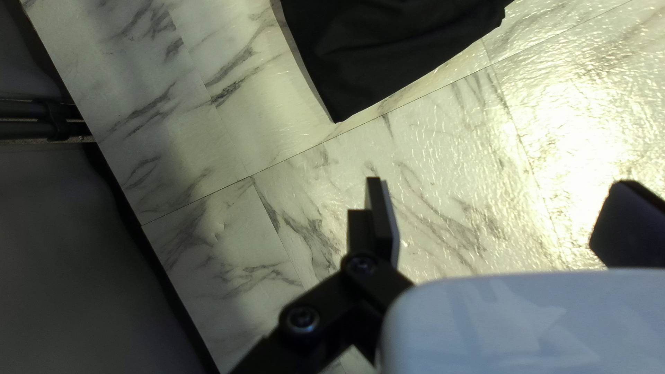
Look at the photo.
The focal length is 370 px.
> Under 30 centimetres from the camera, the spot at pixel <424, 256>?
no
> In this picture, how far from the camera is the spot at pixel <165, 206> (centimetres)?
About 47.1 centimetres from the camera.
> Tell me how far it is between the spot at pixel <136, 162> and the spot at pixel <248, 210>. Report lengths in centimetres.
~14.9 centimetres
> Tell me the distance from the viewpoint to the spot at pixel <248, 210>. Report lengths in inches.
18.3 inches.
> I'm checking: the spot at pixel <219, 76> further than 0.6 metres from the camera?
no
